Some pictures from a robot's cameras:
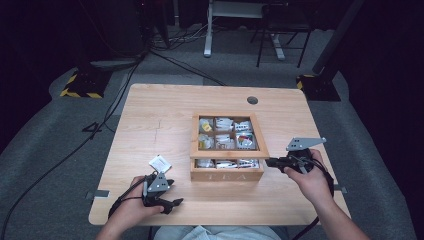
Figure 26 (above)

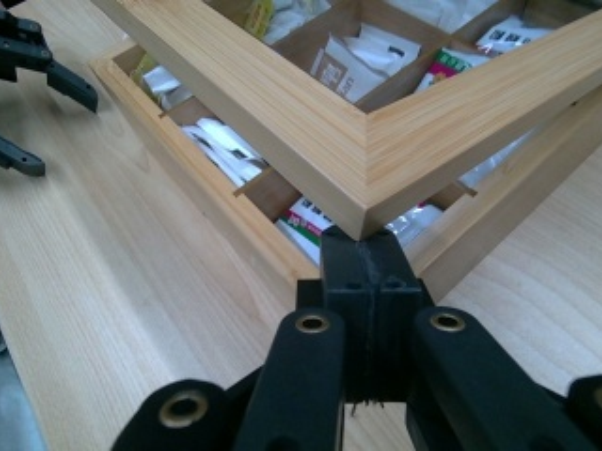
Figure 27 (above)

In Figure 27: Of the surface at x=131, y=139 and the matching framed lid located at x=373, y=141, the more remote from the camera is the surface at x=131, y=139.
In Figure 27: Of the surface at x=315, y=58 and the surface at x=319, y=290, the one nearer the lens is the surface at x=319, y=290.
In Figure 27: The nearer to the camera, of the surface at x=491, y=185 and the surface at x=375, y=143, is the surface at x=375, y=143.
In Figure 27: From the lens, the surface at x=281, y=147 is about 0.101 m away.
